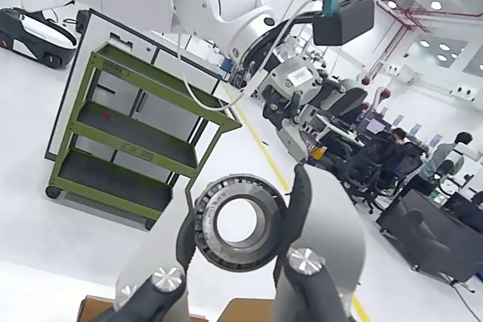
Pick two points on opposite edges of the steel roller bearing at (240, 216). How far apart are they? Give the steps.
Actual size ≈ 3.8 cm
Edges: (240, 175), (240, 271)
Size in pixels = 271 - 175 = 96 px
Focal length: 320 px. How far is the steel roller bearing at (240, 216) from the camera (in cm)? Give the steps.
Depth = focal length × actual size / size in pixels = 320 × 3.8 / 96 = 12.7 cm
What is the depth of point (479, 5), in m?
4.98
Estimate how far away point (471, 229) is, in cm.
303.8
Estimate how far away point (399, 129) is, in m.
3.89
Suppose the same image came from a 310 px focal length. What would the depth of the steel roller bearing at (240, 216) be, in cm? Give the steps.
Depth = focal length × actual size / size in pixels = 310 × 3.8 / 96 = 12.3 cm
